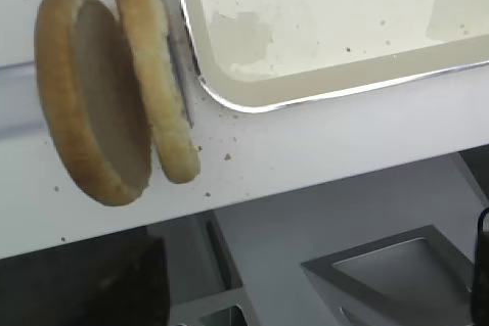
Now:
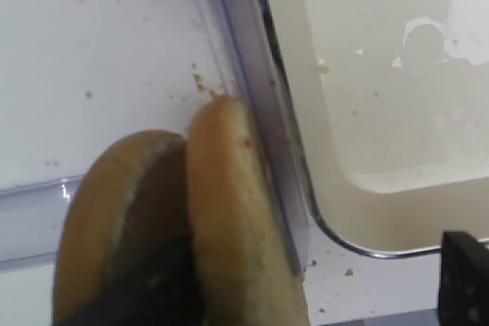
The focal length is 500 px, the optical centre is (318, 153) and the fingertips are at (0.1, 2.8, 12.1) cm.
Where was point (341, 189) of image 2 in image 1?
[218, 74]
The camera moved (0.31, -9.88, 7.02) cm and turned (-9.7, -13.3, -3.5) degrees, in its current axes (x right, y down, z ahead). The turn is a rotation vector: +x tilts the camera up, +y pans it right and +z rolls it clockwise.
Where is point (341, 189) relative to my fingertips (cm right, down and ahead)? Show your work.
In image 1: (218, 74)
Lens distortion: small
Without the rotation = (218, 74) rotated by (9.7, 13.3, 3.5) degrees = (342, -17)
Disparity in y = -17 - 189 = -206 px
Pixels from centre = -17 - 153 = -170 px
Depth = (focal length * move down - pixels from centre * move ahead) / disparity = (500 * (-9.88) - (-170) * 7.02) / (-206) = (-4940 - (-1193.4)) / (-206) = -3746.6 / (-206) = 18.2 cm
Right of the camera = (x - centre x) * depth / focal length = (341 - 318) * 18.2 / 500 = 0.8 cm
Down from the camera = (y - centre y) * depth / focal length = (189 - 153) * 18.2 / 500 = 1.3 cm
Offset = (right, down, depth) - fingertips = (0.8, 1.3, 18.2) - (0.1, 2.8, 12.1) = (0.7, -1.5, 6.1) cm
Is that point where the fingertips would close? no
